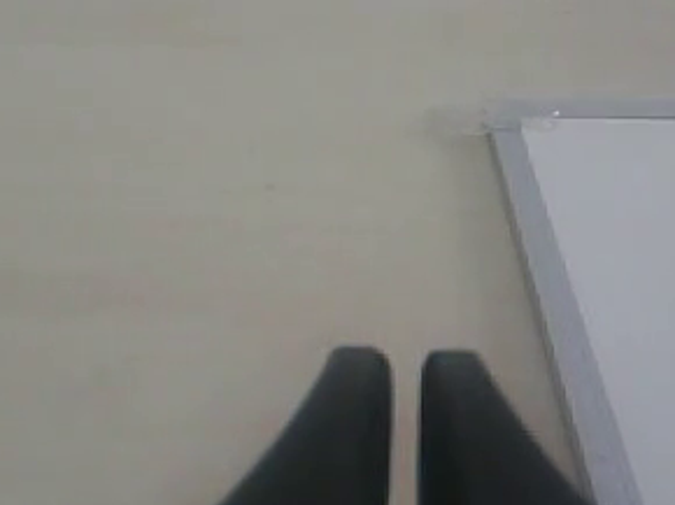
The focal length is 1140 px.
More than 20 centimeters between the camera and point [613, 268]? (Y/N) Y
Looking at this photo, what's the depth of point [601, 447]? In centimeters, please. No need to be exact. 37 centimeters
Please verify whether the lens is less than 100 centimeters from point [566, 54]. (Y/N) Y
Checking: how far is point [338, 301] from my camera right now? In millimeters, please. 427 millimeters
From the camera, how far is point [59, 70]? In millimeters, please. 563 millimeters
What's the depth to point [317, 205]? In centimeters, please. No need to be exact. 47 centimeters
